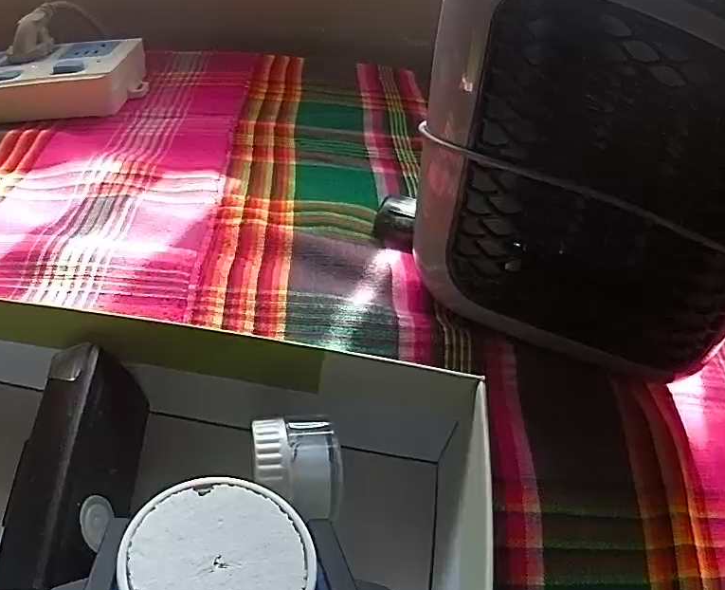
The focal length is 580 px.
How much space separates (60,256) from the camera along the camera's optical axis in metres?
0.191

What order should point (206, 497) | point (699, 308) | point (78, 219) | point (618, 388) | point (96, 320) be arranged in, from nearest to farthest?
point (206, 497)
point (96, 320)
point (699, 308)
point (618, 388)
point (78, 219)

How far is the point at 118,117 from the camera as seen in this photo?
293 mm

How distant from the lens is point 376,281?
0.207 m

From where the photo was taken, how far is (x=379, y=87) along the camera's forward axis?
363mm

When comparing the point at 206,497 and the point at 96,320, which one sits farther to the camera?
the point at 96,320

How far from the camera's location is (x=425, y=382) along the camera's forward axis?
0.438 feet

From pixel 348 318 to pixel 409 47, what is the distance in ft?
1.039

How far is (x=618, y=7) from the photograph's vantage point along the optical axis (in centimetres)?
12.3

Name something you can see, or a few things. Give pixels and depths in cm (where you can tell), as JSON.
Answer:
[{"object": "white box", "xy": [480, 513], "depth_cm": 10.9}, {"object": "clear white-capped jar", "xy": [299, 461]}, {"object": "small round jar", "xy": [216, 570], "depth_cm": 8.8}]

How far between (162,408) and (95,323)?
0.030 metres

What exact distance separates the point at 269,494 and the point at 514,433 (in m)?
0.091

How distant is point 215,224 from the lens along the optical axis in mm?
222

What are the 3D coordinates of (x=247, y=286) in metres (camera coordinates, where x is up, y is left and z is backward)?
(0.003, 0.038, -0.195)

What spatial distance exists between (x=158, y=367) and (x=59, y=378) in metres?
0.025

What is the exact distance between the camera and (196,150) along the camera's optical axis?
0.884 feet

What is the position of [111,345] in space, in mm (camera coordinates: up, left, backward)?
(-12, 61, -133)

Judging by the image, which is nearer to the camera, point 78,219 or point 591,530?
point 591,530
